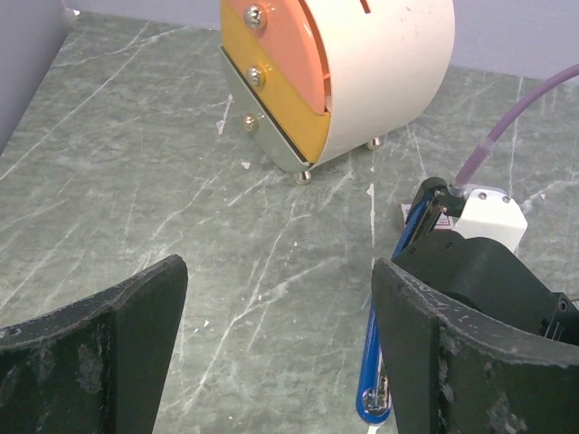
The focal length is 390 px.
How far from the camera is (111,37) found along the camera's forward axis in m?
0.641

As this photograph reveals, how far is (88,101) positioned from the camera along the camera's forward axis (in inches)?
22.63

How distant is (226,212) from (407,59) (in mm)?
279

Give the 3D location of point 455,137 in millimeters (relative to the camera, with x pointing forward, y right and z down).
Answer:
(608, 261, -124)

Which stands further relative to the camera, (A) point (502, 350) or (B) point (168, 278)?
(B) point (168, 278)

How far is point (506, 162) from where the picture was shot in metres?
0.594

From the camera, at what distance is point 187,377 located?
0.415m

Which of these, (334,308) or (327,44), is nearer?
(327,44)

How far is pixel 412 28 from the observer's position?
377 millimetres

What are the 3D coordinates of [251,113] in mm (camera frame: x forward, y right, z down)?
(508, -50, -134)

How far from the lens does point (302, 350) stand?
17.27 inches

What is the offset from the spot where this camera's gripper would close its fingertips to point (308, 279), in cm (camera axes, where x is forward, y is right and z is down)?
(32.9, 2.7, 5.9)

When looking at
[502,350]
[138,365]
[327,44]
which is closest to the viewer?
[502,350]

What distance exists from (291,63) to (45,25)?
0.479 meters

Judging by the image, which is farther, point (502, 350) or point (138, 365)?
point (138, 365)

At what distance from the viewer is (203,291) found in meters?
0.459

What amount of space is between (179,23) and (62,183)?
0.349 m

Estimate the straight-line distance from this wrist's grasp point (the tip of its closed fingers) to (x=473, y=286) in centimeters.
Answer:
9.1

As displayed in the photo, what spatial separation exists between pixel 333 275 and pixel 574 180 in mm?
418

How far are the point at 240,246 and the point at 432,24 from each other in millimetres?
324

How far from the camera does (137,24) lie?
66.1 centimetres

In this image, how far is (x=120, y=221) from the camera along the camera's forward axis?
1.612 feet

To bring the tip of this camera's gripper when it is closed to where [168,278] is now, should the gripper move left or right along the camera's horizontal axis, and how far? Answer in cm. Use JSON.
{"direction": "left", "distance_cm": 3.5}

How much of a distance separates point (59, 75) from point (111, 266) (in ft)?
1.092

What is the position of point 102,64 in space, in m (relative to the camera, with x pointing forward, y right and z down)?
(0.612, -0.292, -0.238)

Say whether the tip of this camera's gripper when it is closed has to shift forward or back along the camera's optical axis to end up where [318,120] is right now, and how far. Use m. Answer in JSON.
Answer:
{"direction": "forward", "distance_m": 0.239}

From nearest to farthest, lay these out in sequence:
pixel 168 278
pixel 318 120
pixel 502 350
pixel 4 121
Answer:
pixel 502 350, pixel 168 278, pixel 318 120, pixel 4 121
